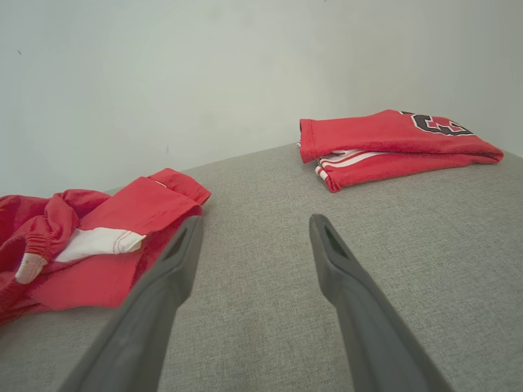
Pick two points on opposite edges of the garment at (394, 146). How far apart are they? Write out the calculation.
Actual size ~ 20.8 cm
Opposite edges: (301, 157), (478, 138)
Size in pixels = sqrt((478 - 301)**2 + (157 - 138)**2) = 178 px
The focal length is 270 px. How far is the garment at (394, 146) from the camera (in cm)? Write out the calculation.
Depth = focal length * actual size / size in pixels = 270 * 20.8 / 178 = 31.6 cm
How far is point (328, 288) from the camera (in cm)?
8.6
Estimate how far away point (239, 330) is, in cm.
17.7
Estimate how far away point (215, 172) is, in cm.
39.6
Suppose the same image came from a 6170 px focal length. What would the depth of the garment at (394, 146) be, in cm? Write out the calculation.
Depth = focal length * actual size / size in pixels = 6170 * 20.8 / 178 = 721.0 cm
